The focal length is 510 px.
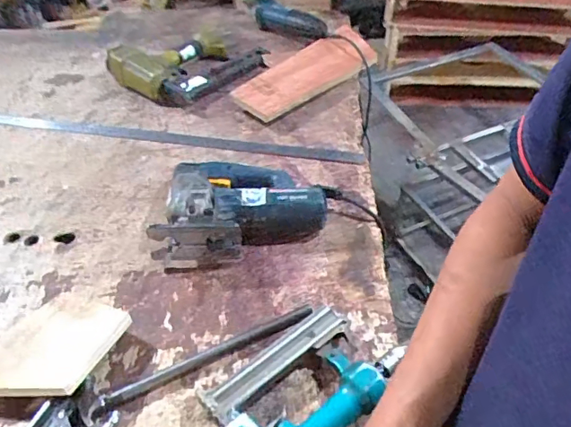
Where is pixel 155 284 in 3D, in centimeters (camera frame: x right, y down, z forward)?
(-18.9, 10.4, 74.7)

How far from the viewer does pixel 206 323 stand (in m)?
0.700

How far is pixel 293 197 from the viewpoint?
77.2 centimetres

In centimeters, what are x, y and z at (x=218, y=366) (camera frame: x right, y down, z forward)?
(-8.6, 19.6, 65.5)

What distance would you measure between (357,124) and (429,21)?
1185mm

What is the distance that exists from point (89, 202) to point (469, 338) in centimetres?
68.9

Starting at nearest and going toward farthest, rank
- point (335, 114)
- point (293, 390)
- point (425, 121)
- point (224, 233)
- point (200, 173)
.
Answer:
1. point (293, 390)
2. point (224, 233)
3. point (200, 173)
4. point (335, 114)
5. point (425, 121)

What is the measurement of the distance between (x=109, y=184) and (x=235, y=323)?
378mm

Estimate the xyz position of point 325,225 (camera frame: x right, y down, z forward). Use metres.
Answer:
(0.063, 0.019, 0.807)

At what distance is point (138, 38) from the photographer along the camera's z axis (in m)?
1.312

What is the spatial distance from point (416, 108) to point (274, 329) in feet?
5.486

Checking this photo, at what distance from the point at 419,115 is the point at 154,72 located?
1.365m

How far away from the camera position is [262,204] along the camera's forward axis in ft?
2.496

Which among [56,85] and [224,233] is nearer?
[224,233]

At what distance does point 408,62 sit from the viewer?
2009mm

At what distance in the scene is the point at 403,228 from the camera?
1.786m

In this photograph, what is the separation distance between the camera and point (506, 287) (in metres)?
0.392

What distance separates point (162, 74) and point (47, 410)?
27.72 inches

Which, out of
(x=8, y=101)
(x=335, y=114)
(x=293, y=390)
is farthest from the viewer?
(x=8, y=101)

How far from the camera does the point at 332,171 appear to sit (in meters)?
0.905

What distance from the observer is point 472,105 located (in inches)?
83.89

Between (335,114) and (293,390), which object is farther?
(335,114)
